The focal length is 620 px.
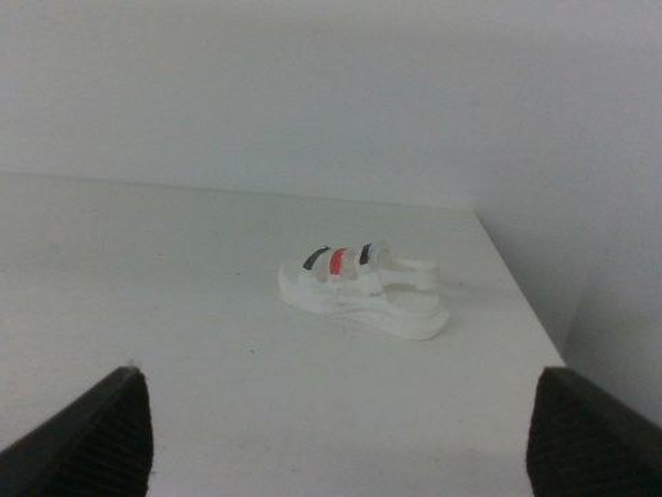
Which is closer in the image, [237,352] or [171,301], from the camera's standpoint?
[237,352]

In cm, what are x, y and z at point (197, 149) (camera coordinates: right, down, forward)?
(-13.3, -9.9, 62.1)

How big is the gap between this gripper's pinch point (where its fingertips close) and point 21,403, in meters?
0.28

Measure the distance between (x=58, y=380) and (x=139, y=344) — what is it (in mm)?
54

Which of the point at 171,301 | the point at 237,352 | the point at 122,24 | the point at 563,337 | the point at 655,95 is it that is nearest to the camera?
the point at 237,352

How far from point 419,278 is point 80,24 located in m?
0.38

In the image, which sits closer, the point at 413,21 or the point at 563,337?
the point at 413,21

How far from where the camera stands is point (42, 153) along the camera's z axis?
2.009 feet

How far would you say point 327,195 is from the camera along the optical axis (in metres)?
0.66

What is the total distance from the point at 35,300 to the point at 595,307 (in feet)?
1.89

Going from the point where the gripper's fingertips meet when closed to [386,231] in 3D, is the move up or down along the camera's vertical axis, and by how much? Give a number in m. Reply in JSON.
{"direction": "up", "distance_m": 0.048}

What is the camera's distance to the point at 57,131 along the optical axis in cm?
60.3

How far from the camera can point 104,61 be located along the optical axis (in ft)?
1.88

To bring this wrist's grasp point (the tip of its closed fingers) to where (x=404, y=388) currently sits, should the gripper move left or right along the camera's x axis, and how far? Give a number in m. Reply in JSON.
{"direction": "right", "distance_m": 0.043}

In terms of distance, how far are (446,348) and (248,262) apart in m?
0.17

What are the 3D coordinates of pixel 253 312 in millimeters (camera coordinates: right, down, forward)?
(-55, 46, 442)

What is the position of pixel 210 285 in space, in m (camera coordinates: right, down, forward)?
(-0.091, 0.028, 0.468)

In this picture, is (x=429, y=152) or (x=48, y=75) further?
(x=429, y=152)

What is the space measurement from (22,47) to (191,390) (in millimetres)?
387

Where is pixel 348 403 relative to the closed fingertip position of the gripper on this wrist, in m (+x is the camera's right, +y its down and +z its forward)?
(0.008, 0.060, 0.250)

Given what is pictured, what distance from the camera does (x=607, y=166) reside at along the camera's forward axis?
2.176 ft

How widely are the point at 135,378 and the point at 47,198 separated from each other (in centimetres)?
51.6

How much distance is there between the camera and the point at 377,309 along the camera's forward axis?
446mm

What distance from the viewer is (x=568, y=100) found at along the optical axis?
626 mm

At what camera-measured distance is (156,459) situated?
1.024 ft

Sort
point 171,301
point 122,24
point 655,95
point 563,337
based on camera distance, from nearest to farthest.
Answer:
point 171,301 → point 122,24 → point 655,95 → point 563,337

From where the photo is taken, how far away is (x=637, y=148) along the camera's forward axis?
0.65 metres
